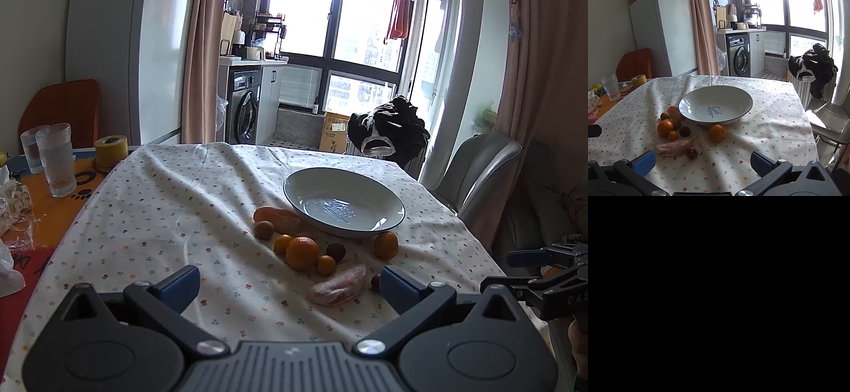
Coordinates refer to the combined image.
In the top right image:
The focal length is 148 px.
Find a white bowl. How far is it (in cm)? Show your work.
Pixel: (737, 96)
Opposite edges: (678, 108), (753, 102)
Span in pixels = √((753 - 678)² + (108 - 102)²) = 75 px
Real span ≈ 20.3 cm
Distance = focal length × real span / span in pixels = 148 × 20.3 / 75 = 40.1 cm
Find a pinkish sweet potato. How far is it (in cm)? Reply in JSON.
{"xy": [674, 146], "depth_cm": 30.3}
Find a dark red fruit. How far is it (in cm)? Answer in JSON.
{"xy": [691, 153], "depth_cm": 28.8}
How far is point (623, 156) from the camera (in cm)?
31.2
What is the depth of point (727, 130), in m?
0.357
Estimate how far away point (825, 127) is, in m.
0.671
